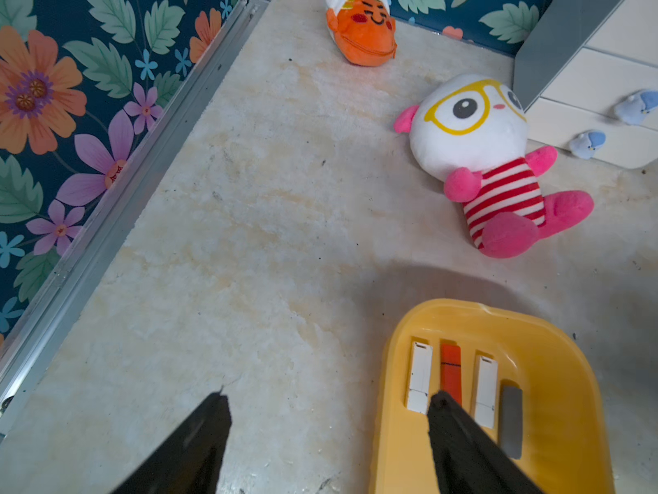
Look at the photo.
the shallow yellow plastic storage box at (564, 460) side relative to gripper (left/right): right
the shallow yellow plastic storage box depth along approach from the jaw tips (inches): 2.4
Gripper-view vertical move to the shallow yellow plastic storage box: down
